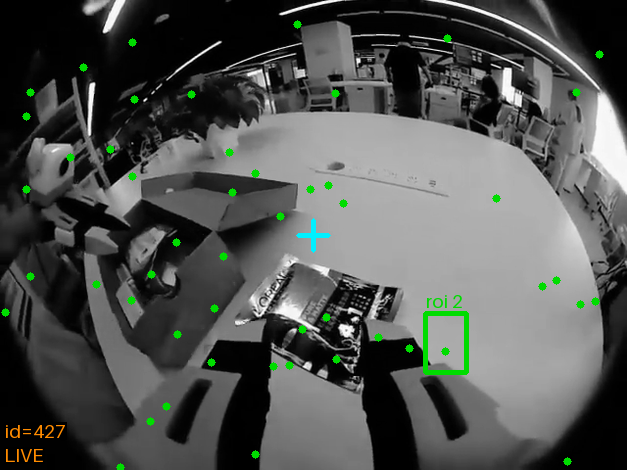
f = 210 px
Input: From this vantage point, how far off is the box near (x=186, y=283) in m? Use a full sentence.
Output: The box near (x=186, y=283) has a depth from the camera of 0.17 metres.
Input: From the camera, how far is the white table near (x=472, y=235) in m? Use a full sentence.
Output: Along the camera's viewing axis, the white table near (x=472, y=235) is 0.25 metres out.
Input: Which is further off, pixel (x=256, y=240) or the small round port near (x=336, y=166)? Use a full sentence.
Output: Of the two, pixel (x=256, y=240) and the small round port near (x=336, y=166), the farther is the small round port near (x=336, y=166).
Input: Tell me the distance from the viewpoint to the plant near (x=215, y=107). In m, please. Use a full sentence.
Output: The plant near (x=215, y=107) lies at roughly 0.50 metres from the camera.
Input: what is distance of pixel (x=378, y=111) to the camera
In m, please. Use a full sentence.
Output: The range from the camera to pixel (x=378, y=111) is 2.61 metres.
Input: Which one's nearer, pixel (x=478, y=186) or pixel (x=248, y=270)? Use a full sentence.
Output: Of the two, pixel (x=478, y=186) and pixel (x=248, y=270), the one nearest the camera is pixel (x=248, y=270).
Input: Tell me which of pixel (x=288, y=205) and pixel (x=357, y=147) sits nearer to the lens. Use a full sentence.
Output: When pixel (x=288, y=205) and pixel (x=357, y=147) are compared by distance to the camera, the closer is pixel (x=288, y=205).
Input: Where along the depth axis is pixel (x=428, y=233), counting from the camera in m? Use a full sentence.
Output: From the lens, pixel (x=428, y=233) is about 0.27 metres away.
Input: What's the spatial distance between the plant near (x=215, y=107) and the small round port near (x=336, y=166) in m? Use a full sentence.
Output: The plant near (x=215, y=107) and the small round port near (x=336, y=166) are 0.43 metres apart.
